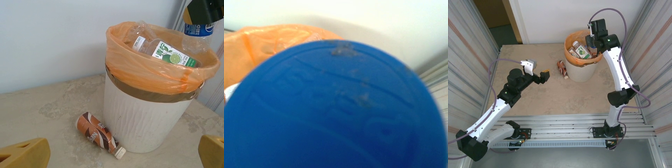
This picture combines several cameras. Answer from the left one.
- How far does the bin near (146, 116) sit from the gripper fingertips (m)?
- approx. 0.251 metres
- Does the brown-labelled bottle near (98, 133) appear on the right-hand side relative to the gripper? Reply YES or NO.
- NO
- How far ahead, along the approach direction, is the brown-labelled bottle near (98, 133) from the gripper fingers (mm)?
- approx. 246 millimetres
